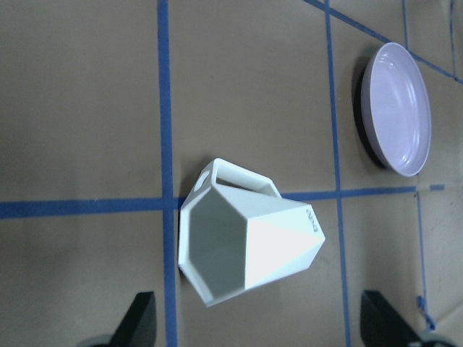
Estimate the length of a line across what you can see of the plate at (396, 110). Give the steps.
Physical size ≈ 19.3 cm
Edges: (382, 45), (408, 176)
Size in the image = √((408 - 382)² + (176 - 45)²) = 134 px
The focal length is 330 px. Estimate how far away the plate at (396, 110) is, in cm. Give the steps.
Distance from the camera = focal length × physical size / size in the image = 330 × 19.3 / 134 = 47.5 cm
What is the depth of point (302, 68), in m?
0.39
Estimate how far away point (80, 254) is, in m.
0.22
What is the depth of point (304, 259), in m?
0.27
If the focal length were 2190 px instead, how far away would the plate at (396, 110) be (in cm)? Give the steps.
Distance from the camera = focal length × physical size / size in the image = 2190 × 19.3 / 134 = 315.4 cm
